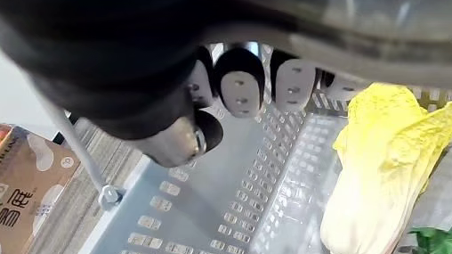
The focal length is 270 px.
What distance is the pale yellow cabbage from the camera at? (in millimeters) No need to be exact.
268 mm.
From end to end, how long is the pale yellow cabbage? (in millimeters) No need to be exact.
178 mm.
